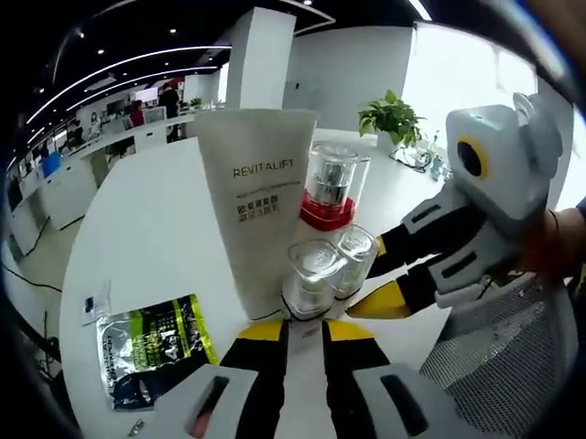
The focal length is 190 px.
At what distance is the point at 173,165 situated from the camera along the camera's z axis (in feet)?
1.604

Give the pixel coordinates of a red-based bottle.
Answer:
[330,188]

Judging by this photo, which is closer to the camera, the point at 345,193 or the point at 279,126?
the point at 279,126

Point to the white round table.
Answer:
(155, 230)

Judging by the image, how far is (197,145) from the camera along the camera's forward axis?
0.681 metres

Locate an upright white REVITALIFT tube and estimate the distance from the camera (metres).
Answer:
(261, 196), 0.091 metres

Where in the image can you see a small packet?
[93,304]

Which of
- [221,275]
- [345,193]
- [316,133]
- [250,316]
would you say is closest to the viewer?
[345,193]

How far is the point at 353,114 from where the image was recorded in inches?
87.48

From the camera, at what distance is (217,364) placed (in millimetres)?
134

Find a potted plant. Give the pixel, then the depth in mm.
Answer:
[389, 120], 821 mm

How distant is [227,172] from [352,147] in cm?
94.3

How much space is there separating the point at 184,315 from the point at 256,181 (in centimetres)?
17.6

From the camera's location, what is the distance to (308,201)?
0.121m

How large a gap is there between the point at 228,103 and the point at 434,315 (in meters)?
3.131

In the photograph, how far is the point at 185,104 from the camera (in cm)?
332.6

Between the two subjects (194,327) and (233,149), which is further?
(194,327)

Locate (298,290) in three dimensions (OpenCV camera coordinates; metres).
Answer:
(-0.002, 0.034, 0.107)

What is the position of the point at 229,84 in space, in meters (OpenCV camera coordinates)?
(-1.066, -2.149, 2.086)

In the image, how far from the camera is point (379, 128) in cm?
90.2

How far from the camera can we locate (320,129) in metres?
1.247

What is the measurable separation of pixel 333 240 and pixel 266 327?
0.064m
